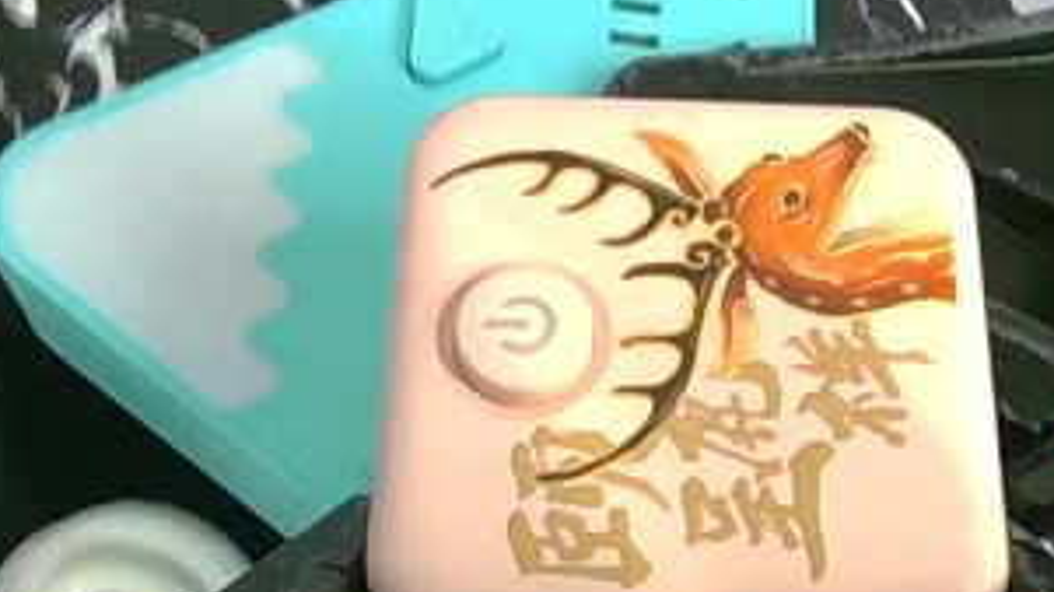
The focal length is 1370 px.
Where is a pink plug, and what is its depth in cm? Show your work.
Location: (691, 418)
Opposite edges: (383, 432), (996, 432)
Apparent size = 996 - 383 = 613 px
Real size ≈ 5.4 cm
Distance from the camera = focal length * real size / apparent size = 1370 * 5.4 / 613 = 12.1 cm
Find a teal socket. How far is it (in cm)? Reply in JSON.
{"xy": [250, 243], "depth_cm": 18.3}
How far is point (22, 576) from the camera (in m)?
0.196
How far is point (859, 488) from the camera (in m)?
0.117
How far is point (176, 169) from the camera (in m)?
0.180
